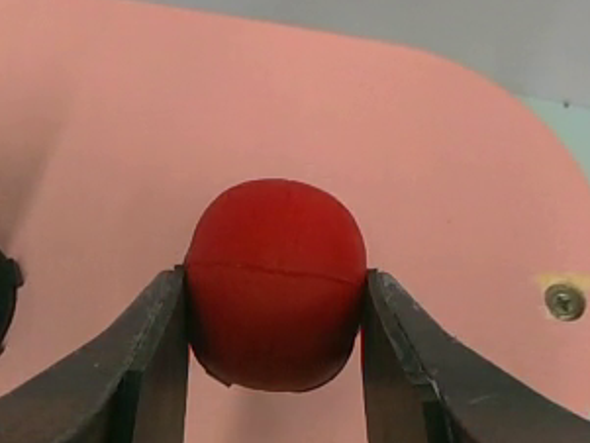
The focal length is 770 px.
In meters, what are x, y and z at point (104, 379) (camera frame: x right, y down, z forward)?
(-0.022, 0.018, 0.090)

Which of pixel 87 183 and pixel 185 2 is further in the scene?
pixel 185 2

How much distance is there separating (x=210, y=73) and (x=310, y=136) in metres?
0.05

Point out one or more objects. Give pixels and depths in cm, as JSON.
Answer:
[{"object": "red-headed figurine", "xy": [275, 253], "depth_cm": 13.9}]

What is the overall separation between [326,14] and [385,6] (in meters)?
0.06

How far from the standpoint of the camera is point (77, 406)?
81 mm

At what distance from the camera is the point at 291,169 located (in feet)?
0.89

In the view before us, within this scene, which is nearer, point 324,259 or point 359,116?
point 324,259

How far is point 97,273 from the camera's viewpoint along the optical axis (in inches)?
10.05

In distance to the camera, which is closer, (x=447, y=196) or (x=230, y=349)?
(x=230, y=349)

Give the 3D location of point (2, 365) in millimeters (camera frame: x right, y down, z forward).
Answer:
(-93, 46, 243)

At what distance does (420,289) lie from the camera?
25.1cm

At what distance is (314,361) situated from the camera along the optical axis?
0.14m

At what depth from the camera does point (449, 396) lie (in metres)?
0.09

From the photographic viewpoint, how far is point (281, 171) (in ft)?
0.89

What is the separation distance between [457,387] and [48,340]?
187mm

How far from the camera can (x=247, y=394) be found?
0.781ft

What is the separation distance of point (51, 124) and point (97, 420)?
0.22 metres
